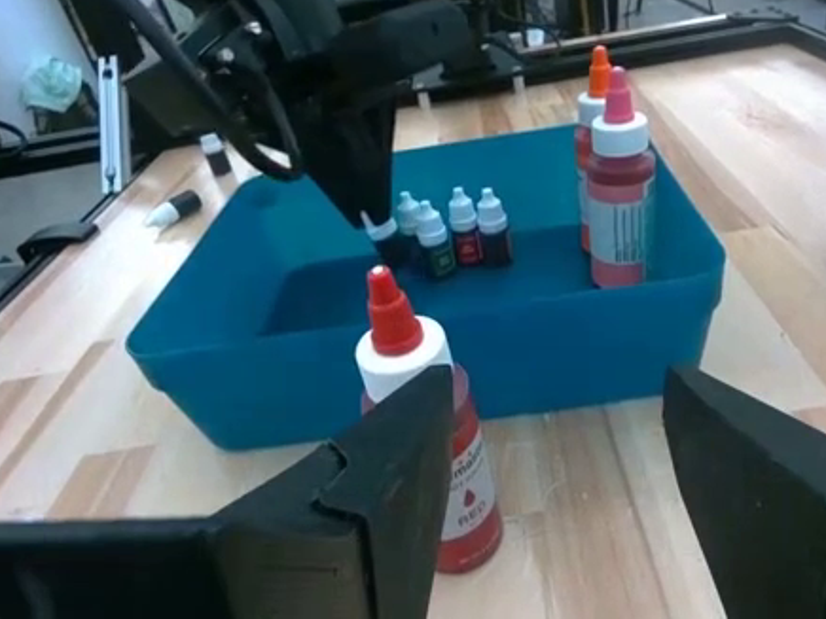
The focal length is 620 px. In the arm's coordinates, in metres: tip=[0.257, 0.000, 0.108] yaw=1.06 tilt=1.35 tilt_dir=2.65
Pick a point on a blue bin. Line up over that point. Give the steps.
Blue bin: pixel (518, 324)
Going straight down, the gripper lands: below the picture
Gap right in the picture ≈ -0.009 m
Gap up in the picture ≈ 0.113 m
Picture right, in the arm's axes = (cos(yaw), sin(yaw)) = (cos(1.06), sin(1.06)) = (0.489, 0.872)
Picture up, in the arm's axes = (-sin(yaw), cos(yaw)) = (-0.872, 0.489)
Move = gap right × picture right + gap up × picture up = -0.009 × (0.489, 0.872) + 0.113 × (-0.872, 0.489) = (-0.103, 0.047) m
Target = tip + move = (0.257, 0.000) + (-0.103, 0.047) = (0.154, 0.047) m
Distance to move = √((-0.103)² + 0.047²) = 0.113 m
Lined up before moving (within 0.02 m)? 0.113 ≥ 0.02, so no
